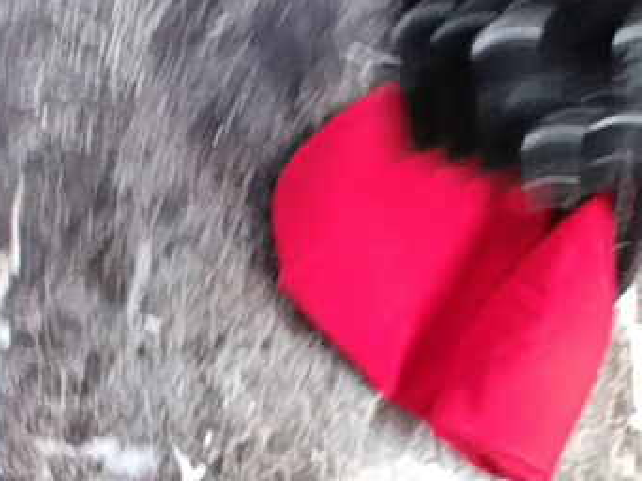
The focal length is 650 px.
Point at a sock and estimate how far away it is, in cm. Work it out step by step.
Location: (449, 292)
Opposite edges: (275, 194), (601, 363)
Span in pixels = √((601 - 275)² + (363 - 194)²) = 367 px
Real span ≈ 8.7 cm
Distance from the camera = focal length · real span / span in pixels = 650 · 8.7 / 367 = 15.4 cm
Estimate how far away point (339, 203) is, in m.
0.152
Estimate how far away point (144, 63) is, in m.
0.161
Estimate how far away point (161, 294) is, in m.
0.141
